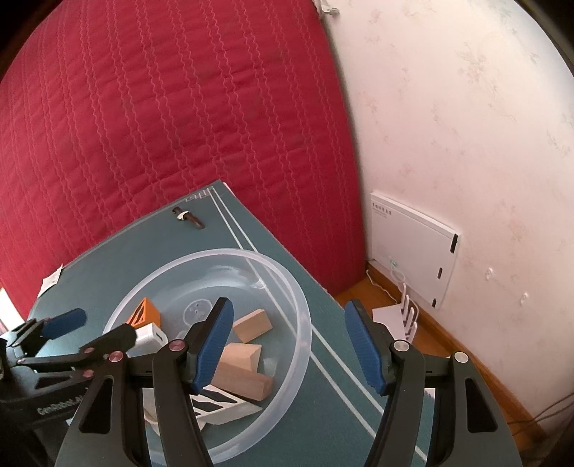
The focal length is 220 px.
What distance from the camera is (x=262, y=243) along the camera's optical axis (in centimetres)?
29.8

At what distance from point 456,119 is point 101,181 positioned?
37.84 inches

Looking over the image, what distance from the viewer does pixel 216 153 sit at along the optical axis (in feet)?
1.89

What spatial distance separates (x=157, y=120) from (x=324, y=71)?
54.9 centimetres

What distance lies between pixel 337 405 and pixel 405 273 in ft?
2.56

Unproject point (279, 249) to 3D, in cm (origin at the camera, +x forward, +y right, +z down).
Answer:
(27.7, -1.0, 0.7)

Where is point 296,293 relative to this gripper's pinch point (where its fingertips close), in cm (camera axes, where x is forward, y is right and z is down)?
(4.4, 0.6, 0.2)

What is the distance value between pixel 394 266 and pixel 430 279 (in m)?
0.19

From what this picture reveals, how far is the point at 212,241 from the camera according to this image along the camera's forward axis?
0.34 metres

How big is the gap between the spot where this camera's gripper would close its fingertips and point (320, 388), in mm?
71

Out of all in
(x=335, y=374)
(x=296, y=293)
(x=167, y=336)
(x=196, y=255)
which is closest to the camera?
(x=335, y=374)

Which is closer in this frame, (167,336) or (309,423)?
(309,423)

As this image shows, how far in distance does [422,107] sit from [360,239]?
24.66 inches

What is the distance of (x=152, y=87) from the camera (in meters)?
0.41

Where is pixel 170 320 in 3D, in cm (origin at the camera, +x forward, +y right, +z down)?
(21.3, -13.1, 8.6)

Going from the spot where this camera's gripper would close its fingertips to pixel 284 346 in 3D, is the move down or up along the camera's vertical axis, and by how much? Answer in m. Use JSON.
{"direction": "down", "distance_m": 0.048}

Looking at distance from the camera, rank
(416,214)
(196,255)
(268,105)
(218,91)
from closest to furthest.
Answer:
(196,255)
(218,91)
(268,105)
(416,214)

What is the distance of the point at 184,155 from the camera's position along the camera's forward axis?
21.35 inches

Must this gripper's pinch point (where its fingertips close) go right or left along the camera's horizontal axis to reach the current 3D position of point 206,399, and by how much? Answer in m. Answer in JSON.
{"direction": "left", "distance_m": 0.054}

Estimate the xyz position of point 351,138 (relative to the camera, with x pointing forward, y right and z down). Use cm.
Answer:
(73.0, 23.3, -39.0)

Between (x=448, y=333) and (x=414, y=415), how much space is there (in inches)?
34.50

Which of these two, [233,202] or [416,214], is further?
[416,214]

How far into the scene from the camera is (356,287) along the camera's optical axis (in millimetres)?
1064

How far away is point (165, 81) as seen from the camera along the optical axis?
420 millimetres

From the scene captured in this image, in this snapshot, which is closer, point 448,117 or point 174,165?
point 448,117

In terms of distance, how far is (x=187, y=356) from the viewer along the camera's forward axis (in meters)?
0.07

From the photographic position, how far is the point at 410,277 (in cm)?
75.6
